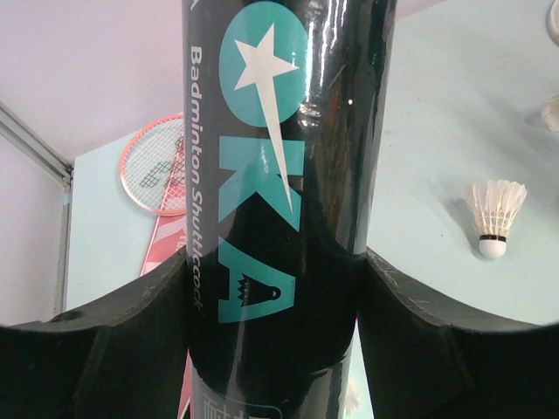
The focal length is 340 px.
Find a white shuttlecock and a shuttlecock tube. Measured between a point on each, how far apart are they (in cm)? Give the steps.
White shuttlecock: at (495, 201), depth ≈ 37.9 cm
Shuttlecock tube: at (286, 76), depth ≈ 8.6 cm
Difference in the image plane ≈ 23.9 cm
Depth difference = 37.9 − 8.6 = 29.3 cm
Distance = √(difference in the image plane² + depth difference²) = √(23.9² + 29.3²) = 37.8 cm
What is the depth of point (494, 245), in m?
0.379
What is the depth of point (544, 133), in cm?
46.8
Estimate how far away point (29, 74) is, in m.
0.565
